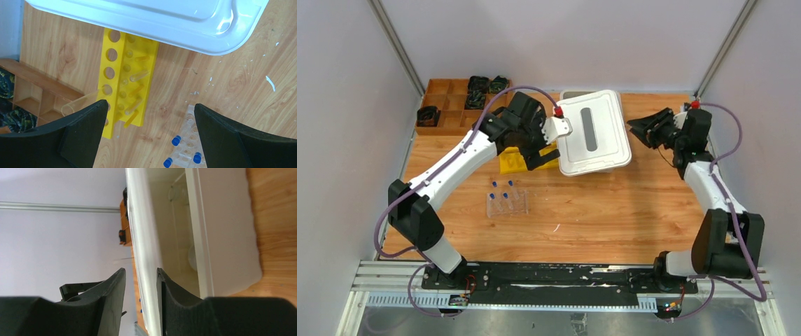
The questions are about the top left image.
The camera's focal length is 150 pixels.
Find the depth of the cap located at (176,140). 10.5 inches
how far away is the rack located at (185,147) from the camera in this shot 13.7 inches
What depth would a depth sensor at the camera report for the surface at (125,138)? 15.5 inches
